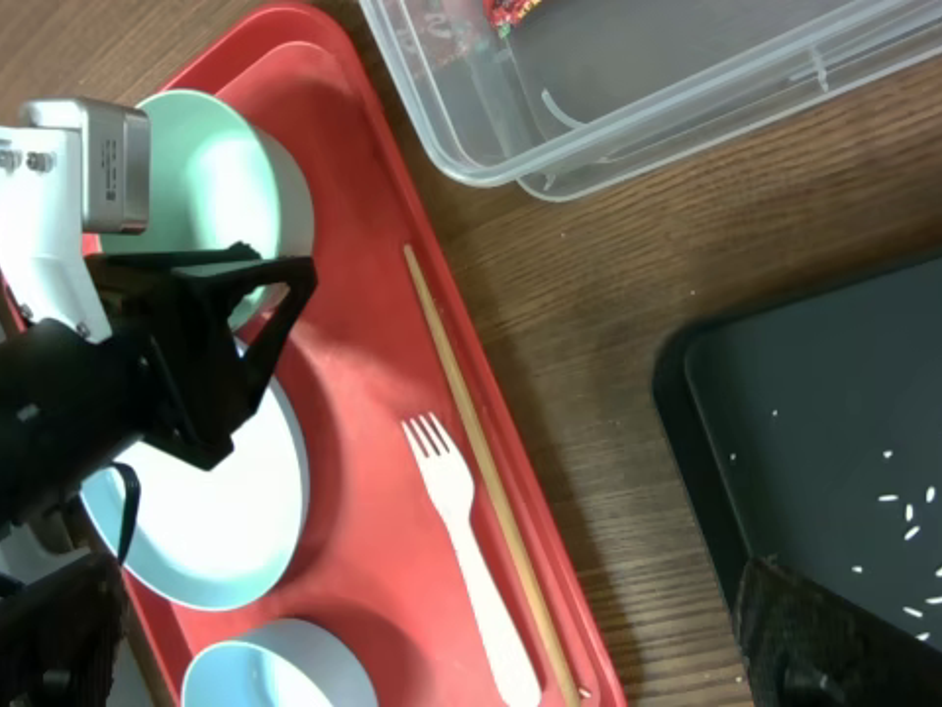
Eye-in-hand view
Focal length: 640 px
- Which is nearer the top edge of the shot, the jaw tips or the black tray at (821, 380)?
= the black tray at (821, 380)
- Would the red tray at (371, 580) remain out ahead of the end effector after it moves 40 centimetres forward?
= no
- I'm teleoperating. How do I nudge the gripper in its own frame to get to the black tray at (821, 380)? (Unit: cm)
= 15.0 to the right, 4.0 down and 14.7 forward
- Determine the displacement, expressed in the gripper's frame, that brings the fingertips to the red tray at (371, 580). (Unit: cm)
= 3.3 to the left, 18.9 down and 19.5 forward
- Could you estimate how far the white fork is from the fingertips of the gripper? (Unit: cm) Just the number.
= 22.1
